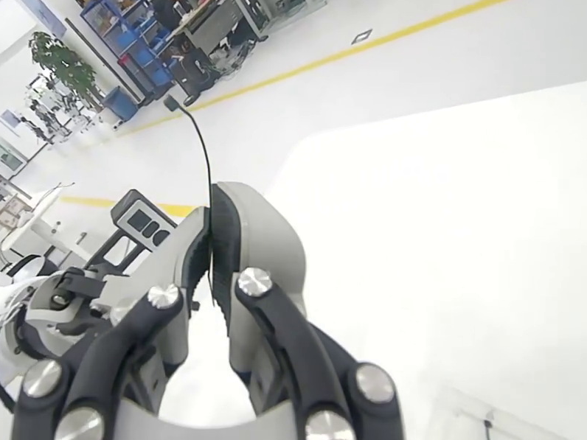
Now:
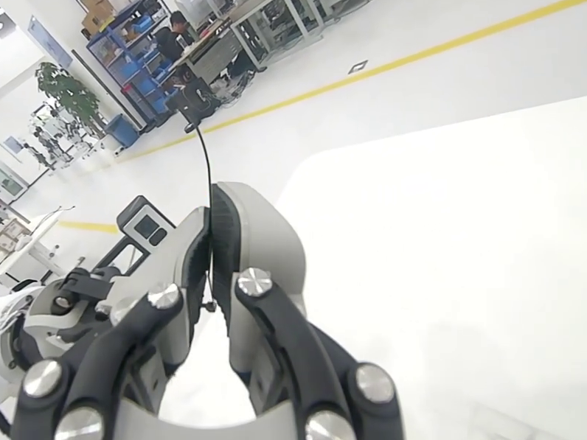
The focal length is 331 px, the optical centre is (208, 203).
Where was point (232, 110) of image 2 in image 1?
[232, 82]
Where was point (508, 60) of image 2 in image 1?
[516, 30]
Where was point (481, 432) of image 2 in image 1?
[447, 407]
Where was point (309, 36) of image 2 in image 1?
[312, 2]
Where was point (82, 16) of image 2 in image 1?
out of view
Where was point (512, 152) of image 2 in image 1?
[501, 142]
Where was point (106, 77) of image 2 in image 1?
[102, 48]
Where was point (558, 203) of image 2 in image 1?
[538, 196]
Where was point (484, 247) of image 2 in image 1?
[464, 237]
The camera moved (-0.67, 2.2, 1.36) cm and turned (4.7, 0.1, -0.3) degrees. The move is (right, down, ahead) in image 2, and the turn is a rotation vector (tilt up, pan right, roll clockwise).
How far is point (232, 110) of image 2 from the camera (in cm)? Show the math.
Same point in image 1: (232, 82)
Lens distortion: small
With the camera's turn undone = (232, 82) rotated by (-4.7, -0.1, 0.3) degrees = (231, 112)
Shift in y = 112 - 110 = 2 px, too small to triangulate
Depth by eye ≈ 366.7 cm
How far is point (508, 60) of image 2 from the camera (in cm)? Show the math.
Same point in image 1: (516, 30)
Lens distortion: small
With the camera's turn undone = (516, 30) rotated by (-4.7, -0.1, 0.3) degrees = (504, 65)
Shift in y = 65 - 60 = 5 px, too small to triangulate
Depth by eye ≈ 153.3 cm
